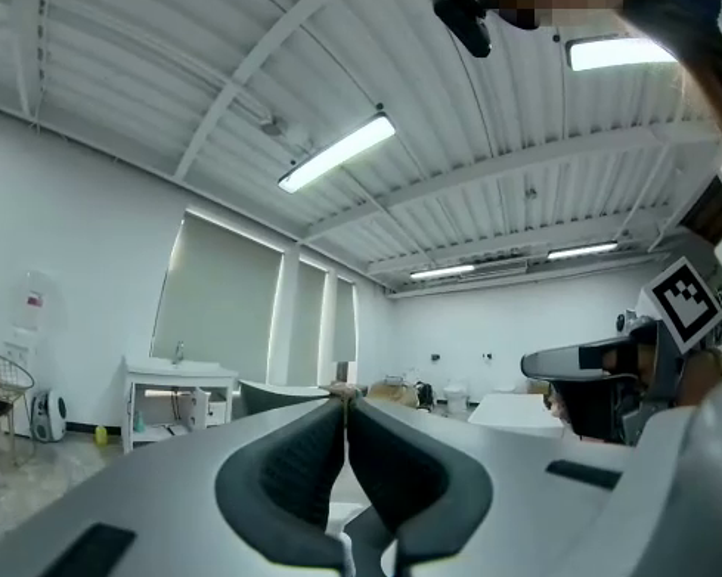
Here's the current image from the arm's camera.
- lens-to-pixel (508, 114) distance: 5.1 feet
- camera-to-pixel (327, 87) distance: 4.8 feet
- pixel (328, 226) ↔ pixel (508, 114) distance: 8.7 feet
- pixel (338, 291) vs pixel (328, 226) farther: pixel (338, 291)
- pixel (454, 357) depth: 16.8 feet
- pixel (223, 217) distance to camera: 9.3 feet
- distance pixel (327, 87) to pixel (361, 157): 2.8 feet
